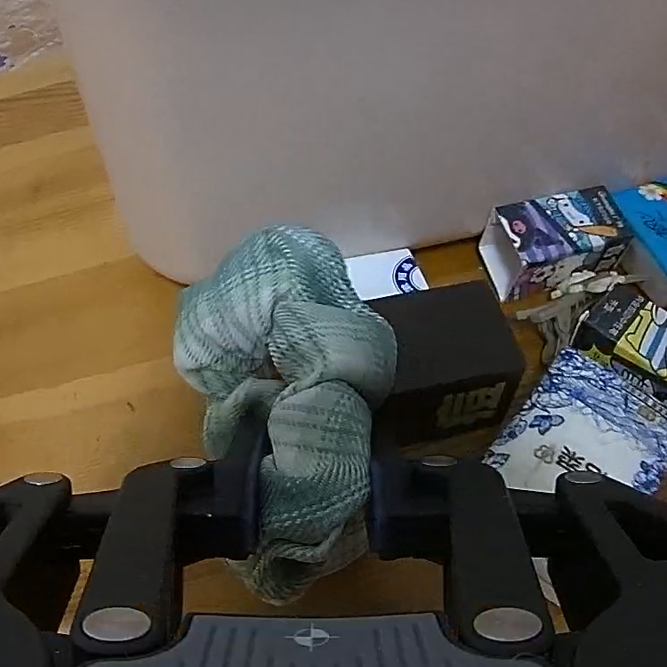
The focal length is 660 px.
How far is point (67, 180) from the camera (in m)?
0.271
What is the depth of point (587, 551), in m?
0.077
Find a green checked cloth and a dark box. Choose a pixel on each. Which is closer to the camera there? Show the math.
Green checked cloth: at (282, 306), depth ≈ 14.4 cm
Dark box: at (460, 358), depth ≈ 17.1 cm
Depths: 14.4 < 17.1
Closer to the camera: green checked cloth
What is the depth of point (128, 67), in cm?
14.9
